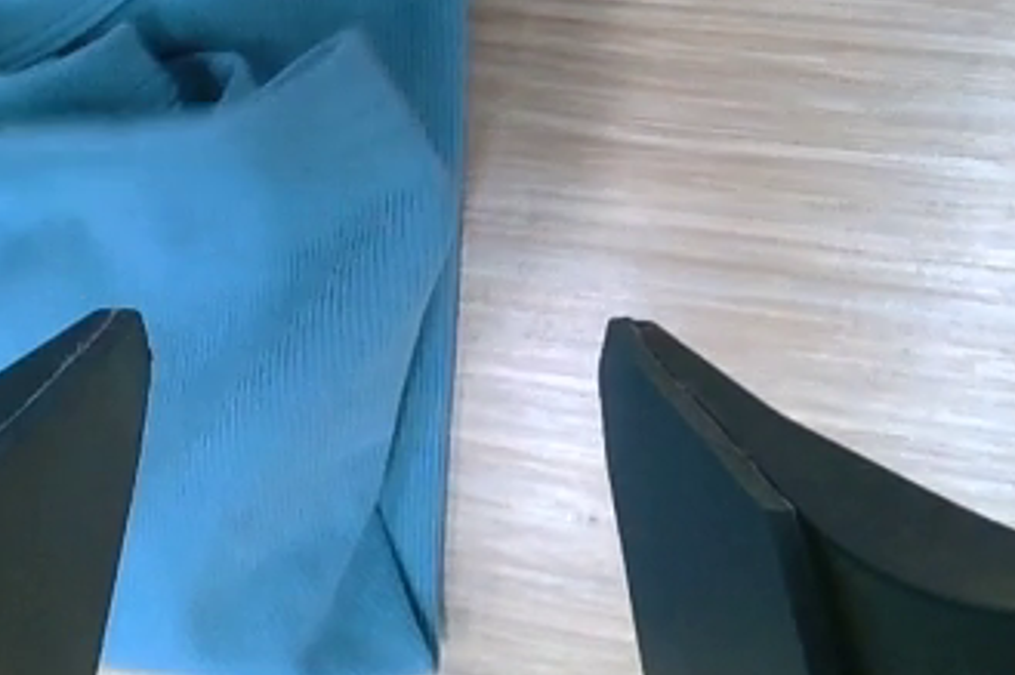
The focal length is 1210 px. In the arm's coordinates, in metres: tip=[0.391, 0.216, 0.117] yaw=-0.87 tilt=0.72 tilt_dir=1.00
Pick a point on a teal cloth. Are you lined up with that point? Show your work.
Teal cloth: at (106, 38)
Where the gripper would land if it went straight down: (502, 193)
Offset right in the image ≈ -0.068 m
Offset up in the image ≈ 0.033 m
Image right, in the arm's axes = (cos(yaw), sin(yaw)) = (cos(-0.87), sin(-0.87)) = (0.645, -0.764)
Image up, in the arm's axes = (-sin(yaw), cos(yaw)) = (0.764, 0.645)
Move = offset right · image right + offset up · image up = -0.068 · (0.645, -0.764) + 0.033 · (0.764, 0.645) = (-0.019, 0.073) m
New position = tip + move = (0.391, 0.216) + (-0.019, 0.073) = (0.372, 0.289) m
Distance to move = √((-0.019)² + 0.073²) = 0.075 m
Lined up (within 0.02 m)? 0.075 ≥ 0.02, so no
